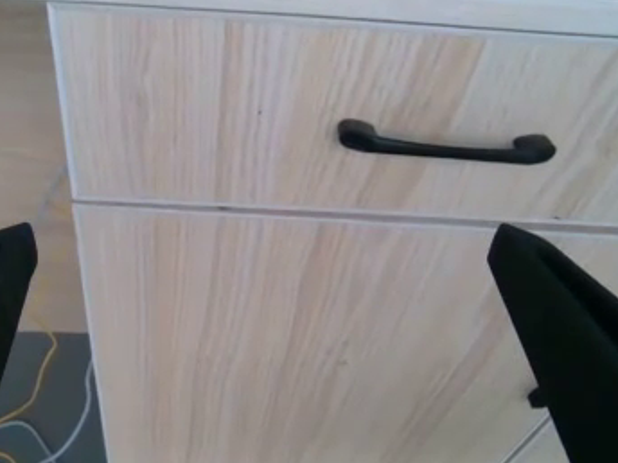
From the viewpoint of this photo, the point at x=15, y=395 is 114.4 cm away.
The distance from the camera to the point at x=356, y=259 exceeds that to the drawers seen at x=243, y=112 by 9.2 cm.
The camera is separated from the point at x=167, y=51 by 29.9 cm.
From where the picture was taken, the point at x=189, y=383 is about 51.3 cm away.
